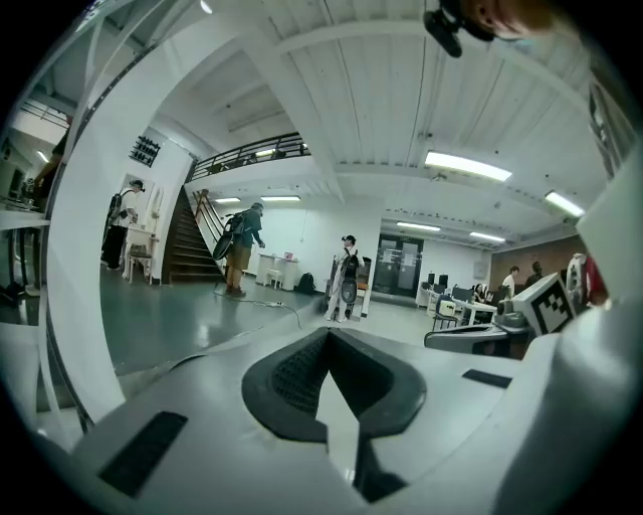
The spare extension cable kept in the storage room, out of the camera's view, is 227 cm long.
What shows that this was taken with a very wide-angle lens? Strong fisheye curving and dark corners
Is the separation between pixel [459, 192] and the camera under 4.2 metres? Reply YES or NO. YES
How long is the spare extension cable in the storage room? The spare extension cable is 227 cm long.
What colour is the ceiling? The ceiling is white.
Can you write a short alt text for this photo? A fisheye view from a gripper of a large indoor workspace with several people, a staircase and an upper level with railings.
